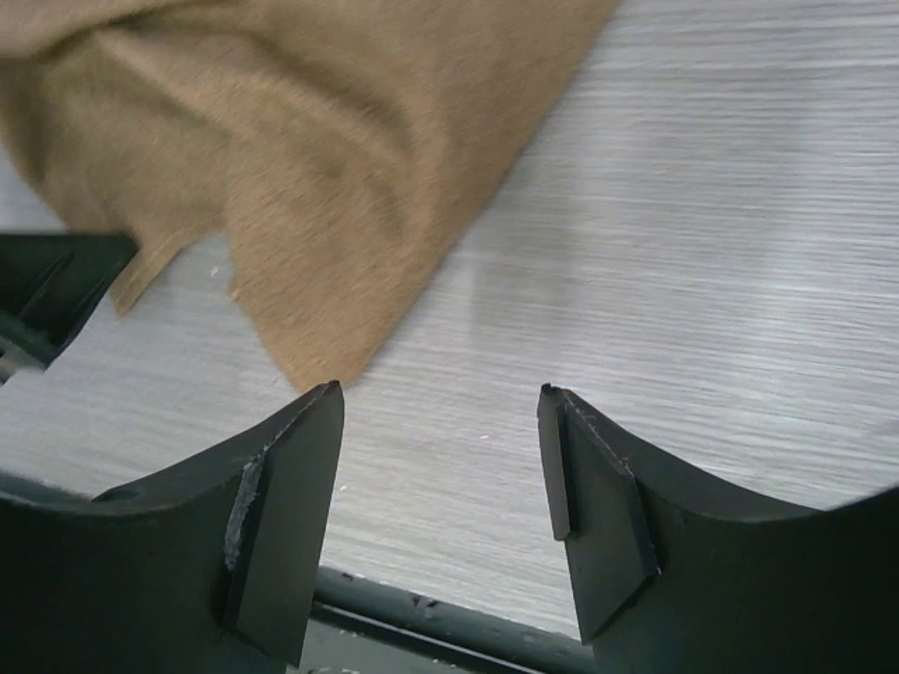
The plain brown fabric napkin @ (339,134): nearer than 4 inches to the end effector's fingertips? Return a boolean.

false

